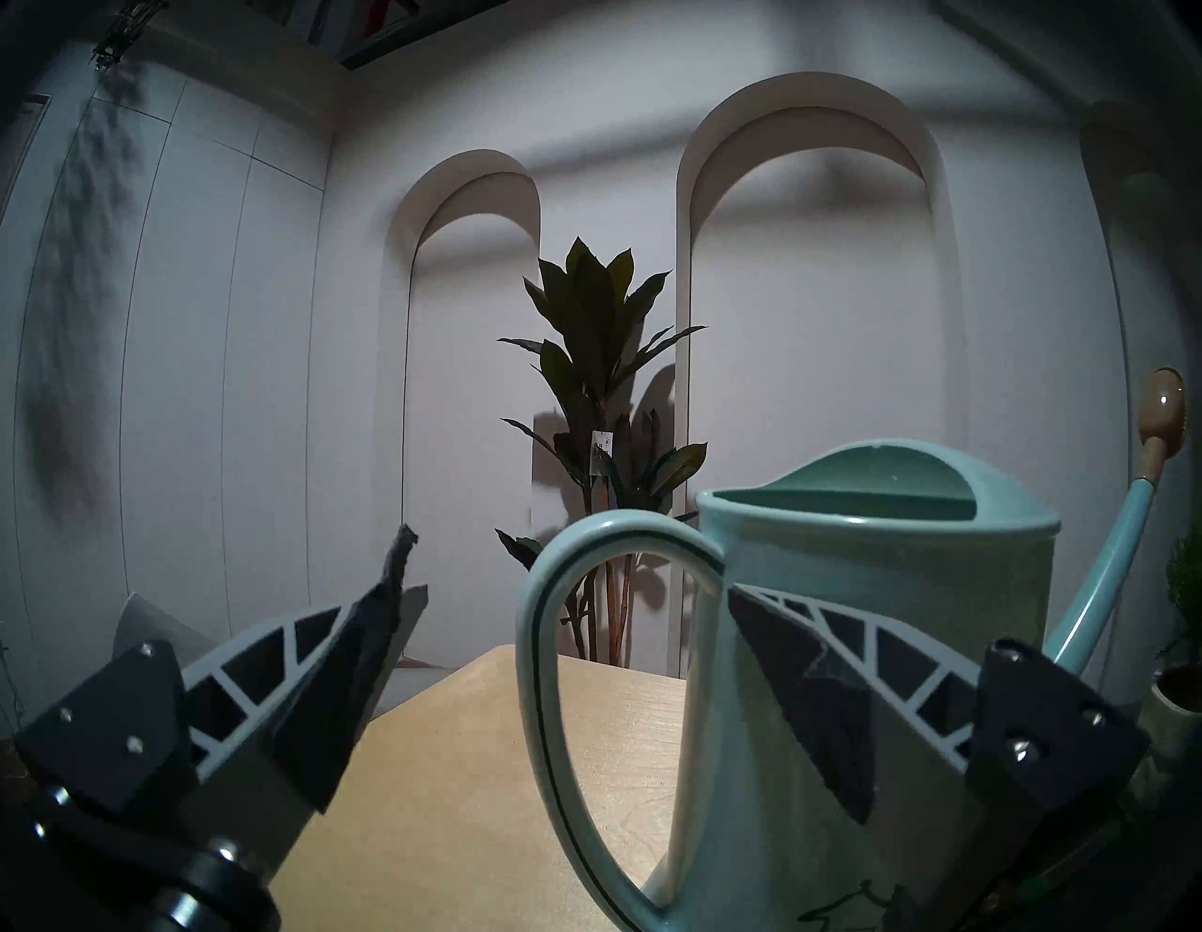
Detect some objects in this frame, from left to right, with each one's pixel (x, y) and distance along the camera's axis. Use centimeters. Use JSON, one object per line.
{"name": "green leafy plant", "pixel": [589, 303], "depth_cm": 117.6}
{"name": "potted green plant", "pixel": [591, 305], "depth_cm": 117.8}

